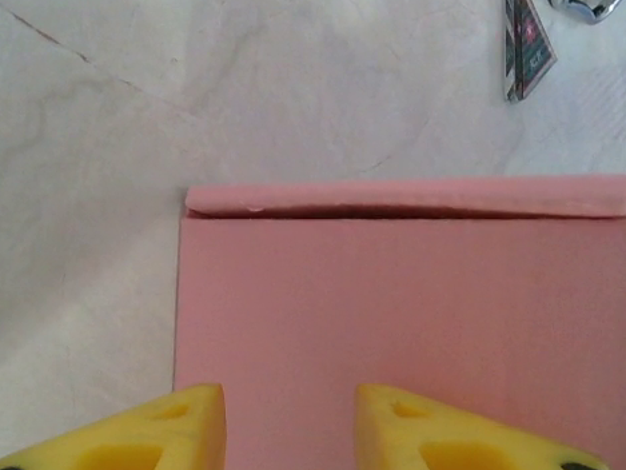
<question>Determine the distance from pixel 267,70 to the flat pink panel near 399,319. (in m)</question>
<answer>Just about 0.090 m.</answer>
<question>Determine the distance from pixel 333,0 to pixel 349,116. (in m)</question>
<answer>Just about 0.041 m.</answer>
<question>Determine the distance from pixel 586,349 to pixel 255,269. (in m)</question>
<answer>Just about 0.072 m.</answer>
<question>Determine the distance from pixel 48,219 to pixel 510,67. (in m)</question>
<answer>Just about 0.267 m.</answer>
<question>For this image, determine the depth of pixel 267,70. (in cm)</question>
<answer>About 15.9 cm.</answer>
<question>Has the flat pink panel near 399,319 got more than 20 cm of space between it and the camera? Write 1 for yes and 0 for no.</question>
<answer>0</answer>
